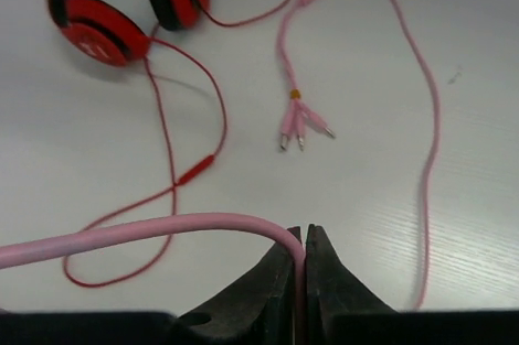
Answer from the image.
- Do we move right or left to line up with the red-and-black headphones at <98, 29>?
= left
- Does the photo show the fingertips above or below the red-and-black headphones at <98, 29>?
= below
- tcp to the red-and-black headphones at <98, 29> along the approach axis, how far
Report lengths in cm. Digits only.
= 29.9
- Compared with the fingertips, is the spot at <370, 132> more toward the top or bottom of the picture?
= top
